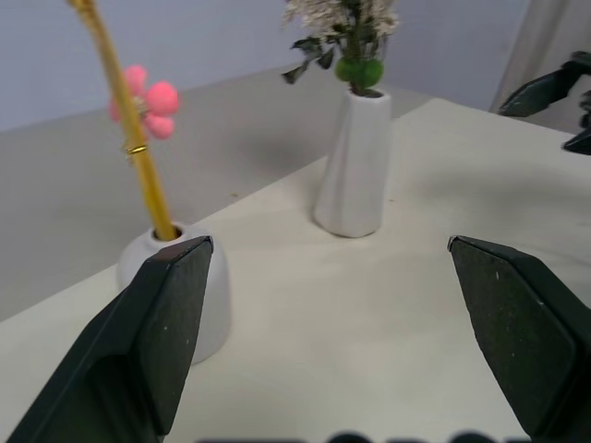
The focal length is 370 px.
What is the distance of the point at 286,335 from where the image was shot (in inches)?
11.22

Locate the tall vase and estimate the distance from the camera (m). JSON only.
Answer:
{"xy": [355, 166], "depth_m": 0.338}

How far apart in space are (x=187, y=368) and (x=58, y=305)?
27.3 centimetres

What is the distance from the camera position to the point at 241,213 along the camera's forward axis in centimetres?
41.2

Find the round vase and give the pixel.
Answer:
(213, 285)

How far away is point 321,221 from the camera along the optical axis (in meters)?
0.38

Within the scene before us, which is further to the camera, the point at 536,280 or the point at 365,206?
the point at 365,206

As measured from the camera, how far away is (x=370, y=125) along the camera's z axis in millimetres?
321

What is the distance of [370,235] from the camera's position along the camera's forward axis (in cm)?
39.1

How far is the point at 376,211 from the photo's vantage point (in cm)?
37.3

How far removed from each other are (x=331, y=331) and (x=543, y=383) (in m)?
0.23

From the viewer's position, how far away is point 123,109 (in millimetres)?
193

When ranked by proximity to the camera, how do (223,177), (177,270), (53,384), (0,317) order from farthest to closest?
(223,177), (0,317), (177,270), (53,384)

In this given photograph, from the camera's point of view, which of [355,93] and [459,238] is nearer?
[459,238]

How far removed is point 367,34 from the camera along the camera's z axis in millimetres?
290

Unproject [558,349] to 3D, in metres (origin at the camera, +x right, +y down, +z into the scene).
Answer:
(0.045, 0.022, 0.062)

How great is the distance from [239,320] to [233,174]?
0.776ft

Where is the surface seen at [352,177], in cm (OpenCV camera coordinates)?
(5.3, -4.3, 34.4)

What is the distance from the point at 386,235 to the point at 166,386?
34.5 cm
